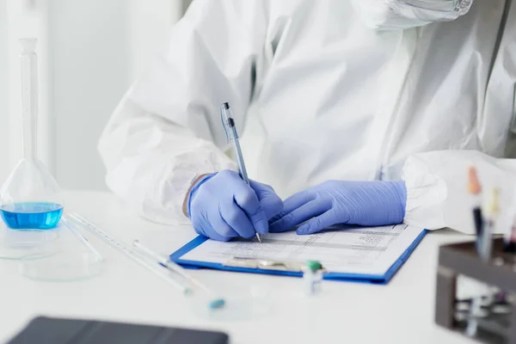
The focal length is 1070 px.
* **the pen seen at (234,142) grip opening:** 1.1 centimetres
* **width of the glass pipette seen at (129,253) in scene:** 0.7 centimetres
* **longest extent of the pen seen at (234,142):** 15.2 centimetres
